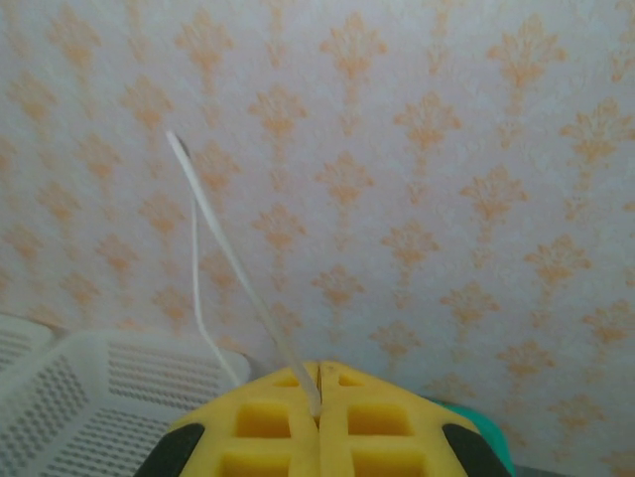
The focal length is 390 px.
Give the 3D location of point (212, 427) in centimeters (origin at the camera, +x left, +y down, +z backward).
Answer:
(1.8, 3.2, -6.3)

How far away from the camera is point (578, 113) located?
32.6 centimetres

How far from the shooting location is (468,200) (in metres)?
0.37

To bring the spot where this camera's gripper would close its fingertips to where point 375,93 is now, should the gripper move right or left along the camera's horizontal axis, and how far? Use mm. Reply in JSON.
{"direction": "right", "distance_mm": 49}

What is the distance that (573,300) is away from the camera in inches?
15.37

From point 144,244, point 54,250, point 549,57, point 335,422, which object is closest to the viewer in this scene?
point 335,422

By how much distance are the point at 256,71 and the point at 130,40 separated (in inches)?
5.22

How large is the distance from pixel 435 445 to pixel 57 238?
0.57m

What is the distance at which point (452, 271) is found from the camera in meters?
0.41

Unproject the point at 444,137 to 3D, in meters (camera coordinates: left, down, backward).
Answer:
(-0.113, -0.090, -0.355)

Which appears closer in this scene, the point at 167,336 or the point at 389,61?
the point at 389,61

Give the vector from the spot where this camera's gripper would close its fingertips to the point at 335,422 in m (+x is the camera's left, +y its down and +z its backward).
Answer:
(-0.002, -0.004, 0.028)

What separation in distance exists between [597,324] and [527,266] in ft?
0.32

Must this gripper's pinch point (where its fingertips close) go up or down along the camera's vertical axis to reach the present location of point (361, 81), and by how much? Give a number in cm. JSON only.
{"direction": "up", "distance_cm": 17.4}

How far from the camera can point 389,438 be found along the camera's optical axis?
0.199ft

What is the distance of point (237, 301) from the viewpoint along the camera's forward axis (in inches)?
18.82

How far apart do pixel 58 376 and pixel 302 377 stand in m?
0.55

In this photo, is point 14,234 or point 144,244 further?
point 14,234

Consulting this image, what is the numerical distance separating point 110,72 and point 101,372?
1.289 ft

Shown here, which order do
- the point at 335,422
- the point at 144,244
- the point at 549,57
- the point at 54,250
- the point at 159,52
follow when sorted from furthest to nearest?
the point at 54,250 > the point at 144,244 > the point at 159,52 > the point at 549,57 > the point at 335,422

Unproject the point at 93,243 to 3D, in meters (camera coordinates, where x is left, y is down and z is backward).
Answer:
(0.290, 0.011, -0.490)

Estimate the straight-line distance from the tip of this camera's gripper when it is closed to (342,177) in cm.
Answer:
31.2

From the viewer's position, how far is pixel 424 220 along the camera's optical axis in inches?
15.35

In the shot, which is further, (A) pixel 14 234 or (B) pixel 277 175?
(A) pixel 14 234

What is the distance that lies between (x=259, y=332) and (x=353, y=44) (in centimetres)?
34.4

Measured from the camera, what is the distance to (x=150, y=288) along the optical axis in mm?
499

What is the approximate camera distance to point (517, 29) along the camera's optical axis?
311mm
